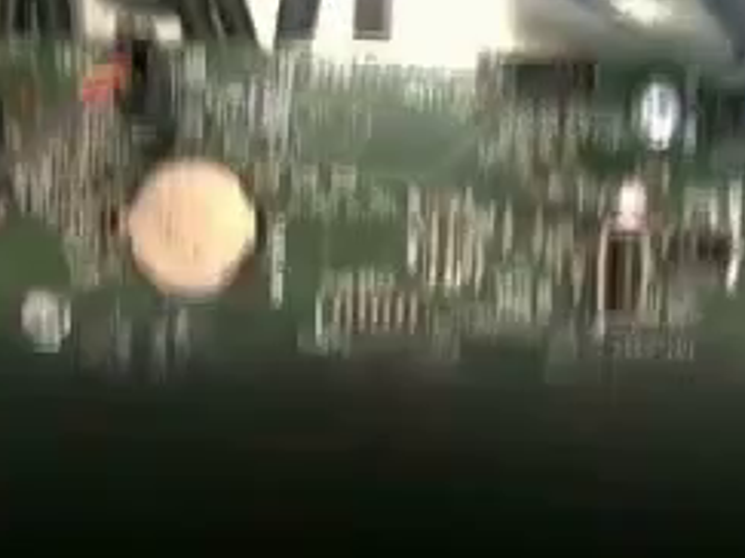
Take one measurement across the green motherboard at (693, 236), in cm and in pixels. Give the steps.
Actual size ~ 4.5 cm
Edges: (688, 366), (701, 79)
Apparent size = sqrt((701 - 688)**2 + (366 - 79)**2) = 287 px
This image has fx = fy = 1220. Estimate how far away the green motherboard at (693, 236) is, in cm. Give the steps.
Distance from the camera = focal length * actual size / apparent size = 1220 * 4.5 / 287 = 19.1 cm
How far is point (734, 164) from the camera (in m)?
0.189
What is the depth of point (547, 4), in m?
0.203
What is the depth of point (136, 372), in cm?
18.9
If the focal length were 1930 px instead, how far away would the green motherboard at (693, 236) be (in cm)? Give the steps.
Distance from the camera = focal length * actual size / apparent size = 1930 * 4.5 / 287 = 30.3 cm
